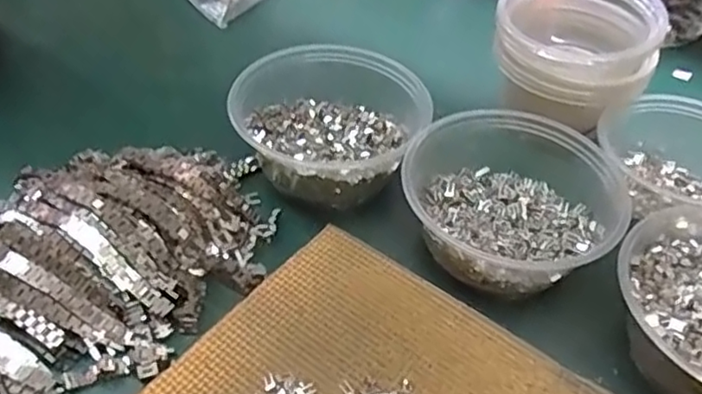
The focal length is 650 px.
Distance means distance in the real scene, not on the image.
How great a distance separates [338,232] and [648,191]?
22.2 centimetres

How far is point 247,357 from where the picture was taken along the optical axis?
0.363 metres

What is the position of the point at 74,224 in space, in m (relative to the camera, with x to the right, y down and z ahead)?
(-0.155, 0.015, 0.367)

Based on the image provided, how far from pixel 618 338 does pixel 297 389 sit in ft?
0.648

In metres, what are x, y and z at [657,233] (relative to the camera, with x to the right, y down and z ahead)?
(0.184, 0.022, 0.393)

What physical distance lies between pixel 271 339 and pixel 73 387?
0.356 ft

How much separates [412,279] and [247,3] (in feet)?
1.190

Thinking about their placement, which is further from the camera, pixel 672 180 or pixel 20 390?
pixel 672 180

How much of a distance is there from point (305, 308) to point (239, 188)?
0.368 feet

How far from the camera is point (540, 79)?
1.557 ft

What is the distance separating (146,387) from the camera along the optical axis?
0.349m

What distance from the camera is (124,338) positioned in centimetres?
36.7

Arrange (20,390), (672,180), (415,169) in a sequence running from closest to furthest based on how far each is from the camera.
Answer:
(20,390) < (415,169) < (672,180)

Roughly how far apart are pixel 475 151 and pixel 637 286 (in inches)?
6.23

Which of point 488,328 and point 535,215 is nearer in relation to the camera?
point 488,328

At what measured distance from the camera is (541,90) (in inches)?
18.84

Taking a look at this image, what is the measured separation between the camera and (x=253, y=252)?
1.372 ft

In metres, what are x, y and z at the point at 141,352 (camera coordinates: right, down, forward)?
(-0.116, 0.086, 0.361)

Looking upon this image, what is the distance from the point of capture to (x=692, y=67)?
1.981ft

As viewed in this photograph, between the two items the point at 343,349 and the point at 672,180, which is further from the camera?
the point at 672,180

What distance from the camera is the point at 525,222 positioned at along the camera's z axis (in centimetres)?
42.6

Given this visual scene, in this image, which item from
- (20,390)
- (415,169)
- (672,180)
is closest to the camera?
(20,390)

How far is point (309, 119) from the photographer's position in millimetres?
500
